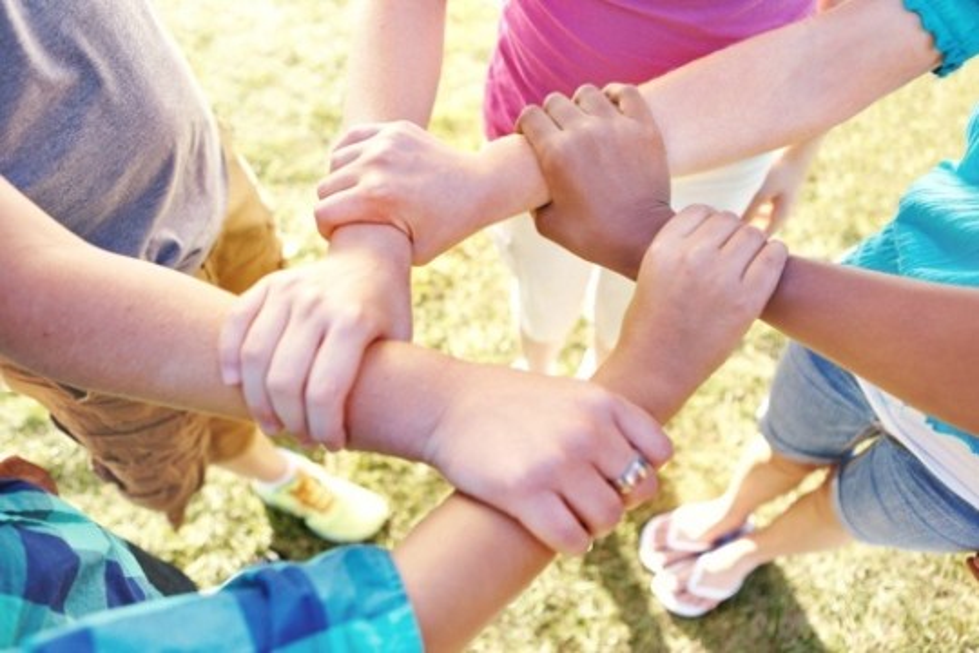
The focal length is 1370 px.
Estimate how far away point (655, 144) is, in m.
1.573
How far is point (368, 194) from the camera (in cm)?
153.3
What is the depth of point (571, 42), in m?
1.753
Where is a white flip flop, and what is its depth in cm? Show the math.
Pixel: (678, 541)
Edges: (639, 545), (753, 528)
Apparent span = √((753 - 639)² + (545 - 528)²) = 115 px
Physical span ≈ 20.0 cm
Distance = focal length · physical span / apparent span = 1370 · 20.0 / 115 = 238.3 cm
